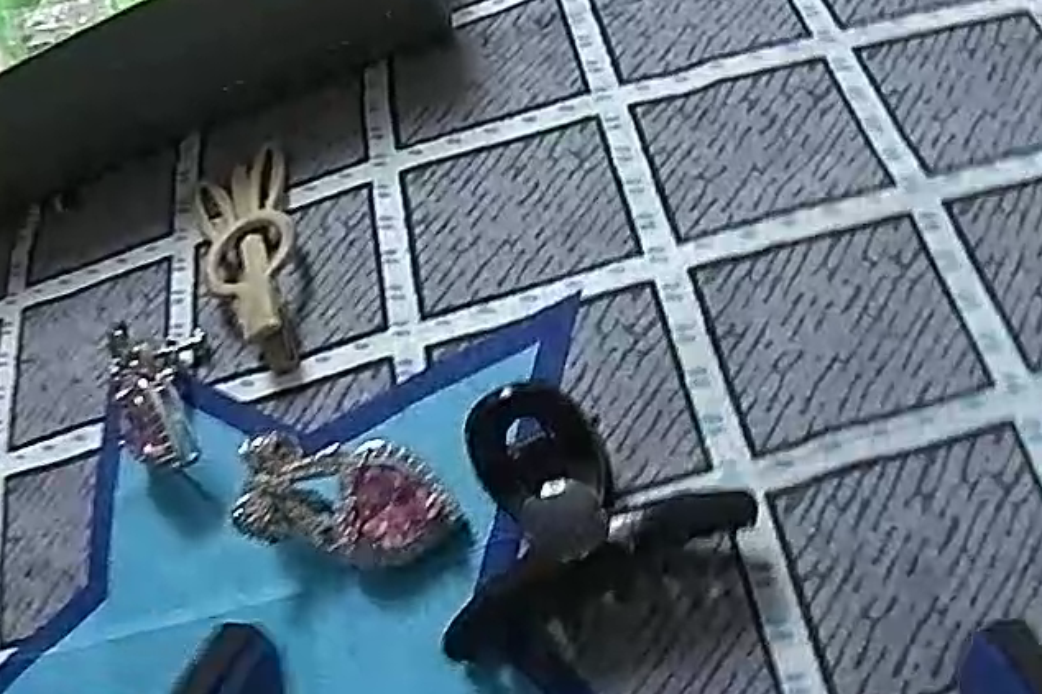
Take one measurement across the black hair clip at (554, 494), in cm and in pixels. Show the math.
Actual size ≈ 2.8 cm
Edges: (498, 391), (608, 591)
Size in the image = √((608 − 498)² + (591 − 391)²) = 228 px
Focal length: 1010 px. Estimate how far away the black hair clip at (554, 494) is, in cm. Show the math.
Depth = focal length × actual size / size in the image = 1010 × 2.8 / 228 = 12.4 cm
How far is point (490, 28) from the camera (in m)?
0.196
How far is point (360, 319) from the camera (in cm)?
16.4
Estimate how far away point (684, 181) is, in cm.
16.7
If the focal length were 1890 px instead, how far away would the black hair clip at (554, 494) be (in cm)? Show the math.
Depth = focal length × actual size / size in the image = 1890 × 2.8 / 228 = 23.2 cm
